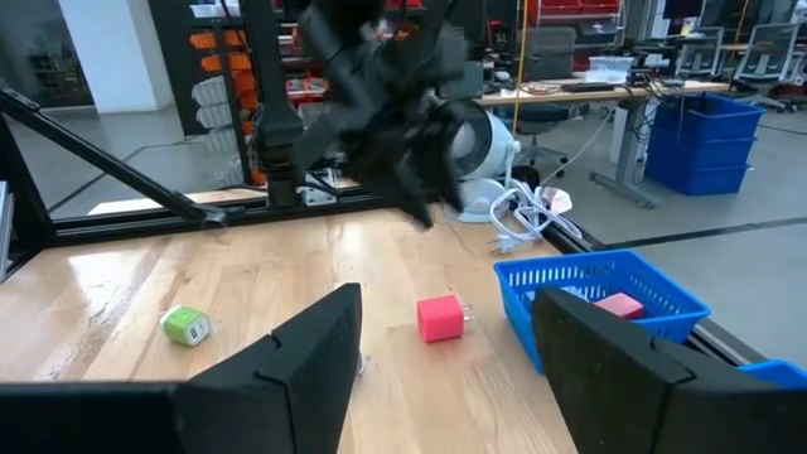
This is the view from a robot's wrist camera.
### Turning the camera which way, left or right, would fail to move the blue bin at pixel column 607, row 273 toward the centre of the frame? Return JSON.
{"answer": "left"}

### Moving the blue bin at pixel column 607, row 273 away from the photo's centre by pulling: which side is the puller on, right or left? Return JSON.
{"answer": "right"}

